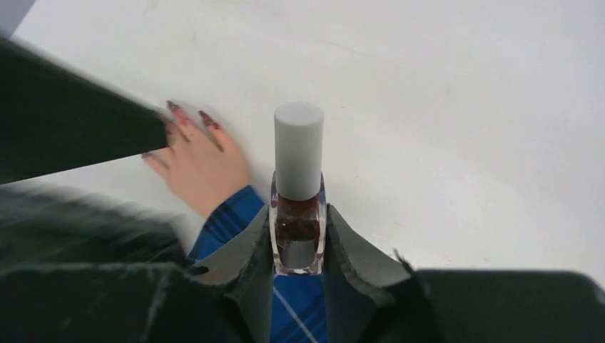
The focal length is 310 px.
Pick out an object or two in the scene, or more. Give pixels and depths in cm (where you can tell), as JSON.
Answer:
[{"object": "nails", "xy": [208, 119], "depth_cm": 36.3}, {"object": "table", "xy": [464, 107], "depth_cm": 35.5}, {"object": "sleeve", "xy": [228, 218], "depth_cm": 30.2}, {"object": "nail polish bottle", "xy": [298, 207], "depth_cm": 10.7}, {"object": "white-capped dark-red glass polish bottle", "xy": [298, 236]}]

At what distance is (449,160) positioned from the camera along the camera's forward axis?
1.128 ft

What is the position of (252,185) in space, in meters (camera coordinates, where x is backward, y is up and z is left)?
(-0.359, -0.013, 0.058)

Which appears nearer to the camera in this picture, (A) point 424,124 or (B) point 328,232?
(B) point 328,232

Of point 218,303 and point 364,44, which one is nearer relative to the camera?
point 218,303

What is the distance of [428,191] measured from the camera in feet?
1.112

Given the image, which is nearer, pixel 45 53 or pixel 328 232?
pixel 328 232

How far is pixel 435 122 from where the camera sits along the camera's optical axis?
0.354m

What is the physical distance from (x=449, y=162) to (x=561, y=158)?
4.67 inches

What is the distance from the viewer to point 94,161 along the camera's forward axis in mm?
123

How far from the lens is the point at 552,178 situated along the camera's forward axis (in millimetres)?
329

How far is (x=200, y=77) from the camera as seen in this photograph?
39.6cm

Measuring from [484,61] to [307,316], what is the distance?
34.8 cm

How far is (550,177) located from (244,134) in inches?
13.60

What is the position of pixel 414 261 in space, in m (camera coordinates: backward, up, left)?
(-0.325, -0.093, -0.119)

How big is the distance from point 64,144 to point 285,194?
0.087 metres

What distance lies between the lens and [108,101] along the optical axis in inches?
4.53

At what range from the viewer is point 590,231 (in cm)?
31.5
